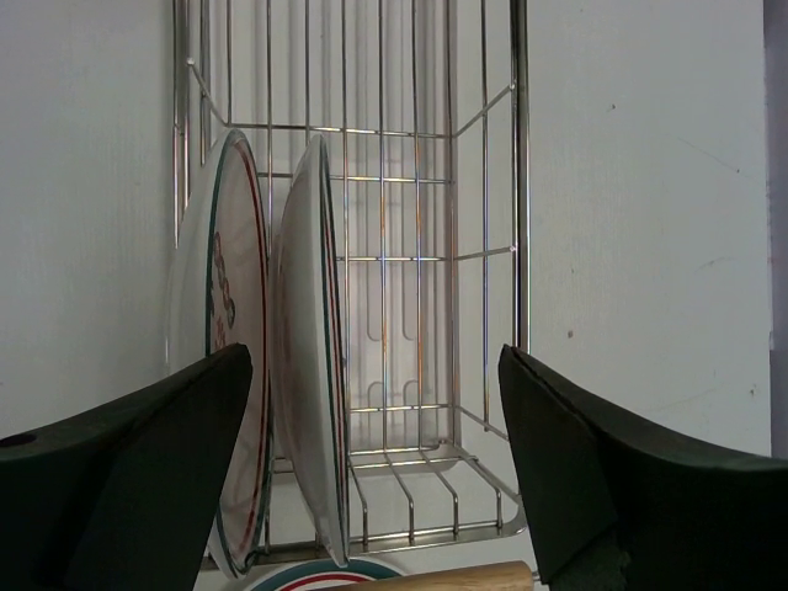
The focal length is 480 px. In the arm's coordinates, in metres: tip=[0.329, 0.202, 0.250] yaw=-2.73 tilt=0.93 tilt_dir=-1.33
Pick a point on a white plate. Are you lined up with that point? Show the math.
White plate: at (304, 292)
Spot straight below the gripper: (316, 330)
Error right in the image ≈ -0.021 m
Error up in the image ≈ 0.020 m
Image right, in the arm's axes = (cos(yaw), sin(yaw)) = (cos(-2.73), sin(-2.73)) = (-0.916, -0.400)
Image up, in the arm's axes = (-sin(yaw), cos(yaw)) = (0.400, -0.916)
Move = error right · image right + error up · image up = -0.021 · (-0.916, -0.400) + 0.020 · (0.400, -0.916) = (0.027, -0.010) m
Goal = tip + move = (0.329, 0.202) + (0.027, -0.010) = (0.356, 0.192) m
Distance to move = √(0.027² + (-0.010)²) = 0.029 m
Lined up (within 0.02 m)? 0.029 ≥ 0.02, so no
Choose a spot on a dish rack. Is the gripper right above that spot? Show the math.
Dish rack: at (411, 85)
Spot straight below the gripper: (316, 330)
Error right in the image ≈ 0.071 m
Error up in the image ≈ 0.197 m
Image right, in the arm's axes = (cos(yaw), sin(yaw)) = (cos(-2.73), sin(-2.73)) = (-0.916, -0.400)
Image up, in the arm's axes = (-sin(yaw), cos(yaw)) = (0.400, -0.916)
Move = error right · image right + error up · image up = 0.071 · (-0.916, -0.400) + 0.197 · (0.400, -0.916) = (0.014, -0.209) m
Goal = tip + move = (0.329, 0.202) + (0.014, -0.209) = (0.343, -0.007) m
Distance to move = √(0.014² + (-0.209)²) = 0.209 m
Lined up (within 0.02 m)? 0.209 ≥ 0.02, so no
